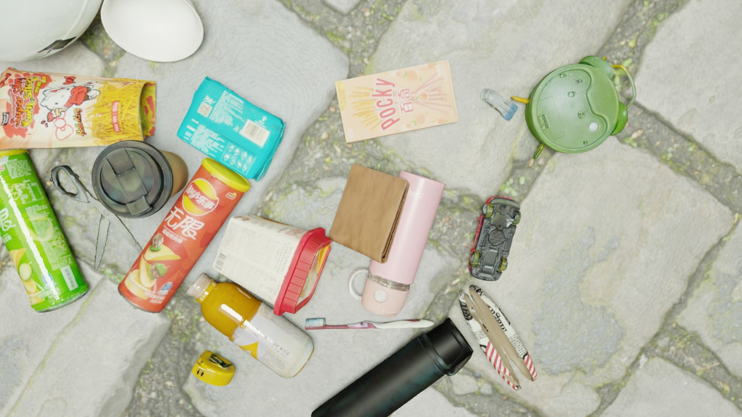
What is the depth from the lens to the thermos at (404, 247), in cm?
73.5
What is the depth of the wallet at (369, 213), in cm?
71.9
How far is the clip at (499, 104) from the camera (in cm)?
73.3
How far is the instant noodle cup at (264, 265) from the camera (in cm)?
71.1
